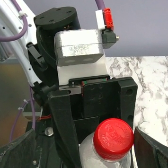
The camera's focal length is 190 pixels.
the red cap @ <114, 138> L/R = Right.
